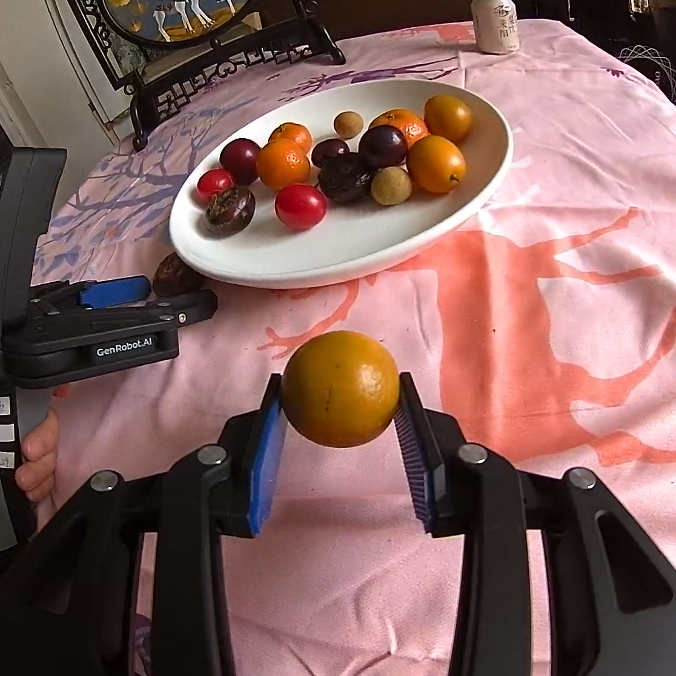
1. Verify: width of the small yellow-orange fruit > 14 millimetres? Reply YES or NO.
YES.
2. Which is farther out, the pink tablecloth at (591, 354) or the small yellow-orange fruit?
The pink tablecloth.
